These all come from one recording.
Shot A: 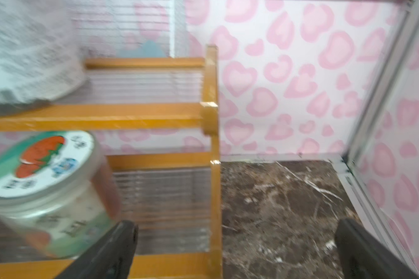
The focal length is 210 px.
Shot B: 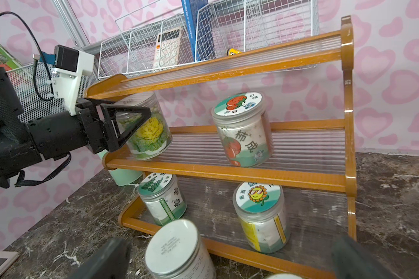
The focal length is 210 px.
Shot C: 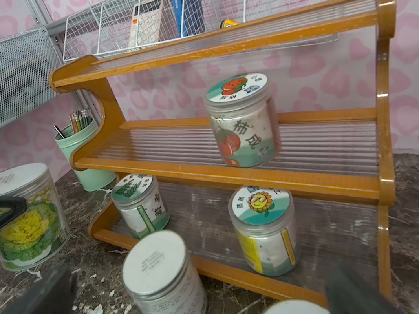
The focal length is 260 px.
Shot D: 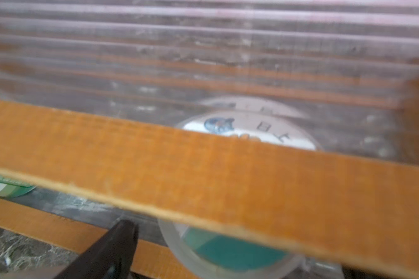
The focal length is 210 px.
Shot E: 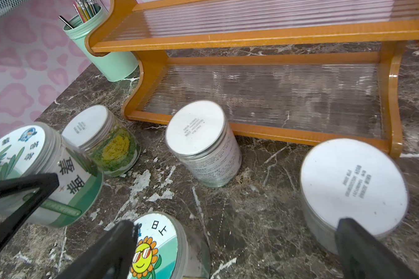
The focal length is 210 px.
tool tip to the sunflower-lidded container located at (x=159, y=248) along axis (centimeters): 6.8
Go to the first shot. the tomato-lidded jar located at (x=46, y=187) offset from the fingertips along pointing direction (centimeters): 5.5
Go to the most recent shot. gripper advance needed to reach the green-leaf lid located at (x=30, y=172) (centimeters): 8.3
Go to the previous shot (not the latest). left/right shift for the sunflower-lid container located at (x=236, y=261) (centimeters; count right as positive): 0.1
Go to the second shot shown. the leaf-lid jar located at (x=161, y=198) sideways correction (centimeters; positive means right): -13.9
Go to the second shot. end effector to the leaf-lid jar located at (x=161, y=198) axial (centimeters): 27.3
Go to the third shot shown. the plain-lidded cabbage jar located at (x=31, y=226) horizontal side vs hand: left
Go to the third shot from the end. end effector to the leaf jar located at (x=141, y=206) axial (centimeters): 28.9
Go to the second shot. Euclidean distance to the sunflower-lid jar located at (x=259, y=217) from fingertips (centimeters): 24.5
